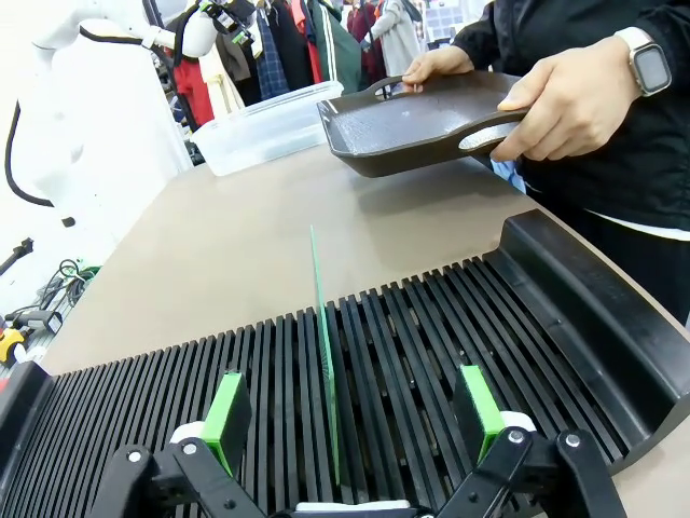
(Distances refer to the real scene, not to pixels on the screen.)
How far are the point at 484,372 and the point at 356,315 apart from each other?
98 millimetres

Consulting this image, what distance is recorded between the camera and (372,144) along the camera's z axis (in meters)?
0.461

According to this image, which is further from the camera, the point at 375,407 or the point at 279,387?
the point at 279,387

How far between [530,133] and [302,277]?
237 mm

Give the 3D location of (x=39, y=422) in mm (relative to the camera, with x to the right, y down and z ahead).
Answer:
(-254, 128, 233)

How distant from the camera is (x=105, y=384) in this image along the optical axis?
0.261 metres

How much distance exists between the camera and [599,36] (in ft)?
0.984

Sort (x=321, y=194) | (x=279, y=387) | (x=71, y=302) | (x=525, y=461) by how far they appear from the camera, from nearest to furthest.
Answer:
1. (x=525, y=461)
2. (x=279, y=387)
3. (x=321, y=194)
4. (x=71, y=302)

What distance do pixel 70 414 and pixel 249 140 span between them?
61.9cm

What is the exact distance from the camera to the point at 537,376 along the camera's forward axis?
0.601ft

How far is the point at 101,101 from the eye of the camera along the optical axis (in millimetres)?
1535

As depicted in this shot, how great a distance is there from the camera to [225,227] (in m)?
0.524

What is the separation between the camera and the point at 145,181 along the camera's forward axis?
72.19 inches

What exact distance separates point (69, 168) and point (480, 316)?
3.208ft

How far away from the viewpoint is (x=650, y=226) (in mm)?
349

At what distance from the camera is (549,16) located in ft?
1.148

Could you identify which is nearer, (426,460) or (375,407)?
(426,460)

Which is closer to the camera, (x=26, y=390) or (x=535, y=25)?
(x=26, y=390)

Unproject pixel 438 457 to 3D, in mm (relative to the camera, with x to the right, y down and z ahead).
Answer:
(42, 86, 161)

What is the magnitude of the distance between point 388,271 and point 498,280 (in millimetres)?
102

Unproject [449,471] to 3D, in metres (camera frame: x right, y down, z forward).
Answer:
(0.045, 0.088, 0.150)

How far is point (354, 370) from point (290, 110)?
0.621 metres

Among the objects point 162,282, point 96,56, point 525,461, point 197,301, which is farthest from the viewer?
point 96,56
